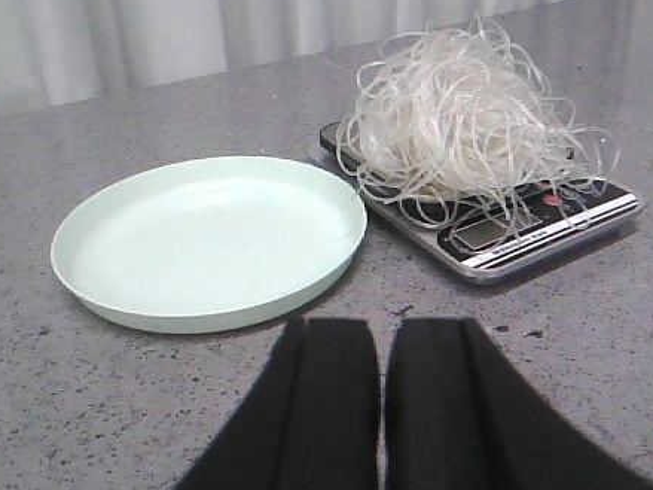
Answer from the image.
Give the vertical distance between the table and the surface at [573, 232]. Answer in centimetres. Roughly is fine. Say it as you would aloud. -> Two centimetres.
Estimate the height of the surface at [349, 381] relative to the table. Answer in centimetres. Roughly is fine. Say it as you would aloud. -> Eighteen centimetres.
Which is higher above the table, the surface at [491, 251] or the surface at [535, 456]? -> The surface at [535, 456].
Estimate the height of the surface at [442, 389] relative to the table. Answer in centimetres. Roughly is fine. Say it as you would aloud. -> Eighteen centimetres.
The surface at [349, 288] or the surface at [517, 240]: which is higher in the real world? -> The surface at [517, 240].
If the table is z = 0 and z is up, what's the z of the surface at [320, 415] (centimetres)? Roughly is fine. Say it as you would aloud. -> Eighteen centimetres.
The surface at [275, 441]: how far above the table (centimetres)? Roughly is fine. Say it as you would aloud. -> Eighteen centimetres.
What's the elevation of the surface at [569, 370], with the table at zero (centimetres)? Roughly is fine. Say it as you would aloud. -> Zero centimetres.
